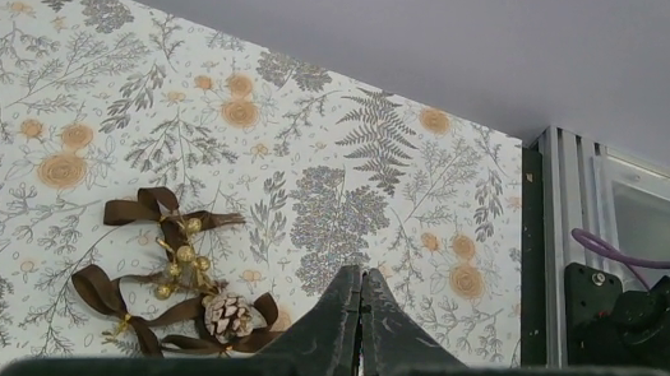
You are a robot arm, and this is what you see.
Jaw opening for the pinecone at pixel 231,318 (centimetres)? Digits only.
3.9
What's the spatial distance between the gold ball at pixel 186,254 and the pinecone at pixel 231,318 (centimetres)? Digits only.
6.6
